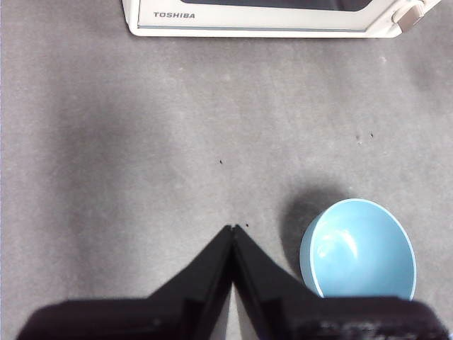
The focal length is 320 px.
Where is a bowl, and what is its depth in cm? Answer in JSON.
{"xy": [357, 249], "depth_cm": 36.7}
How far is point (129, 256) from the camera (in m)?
0.292
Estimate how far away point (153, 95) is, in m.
0.342
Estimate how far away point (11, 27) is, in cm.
31.4
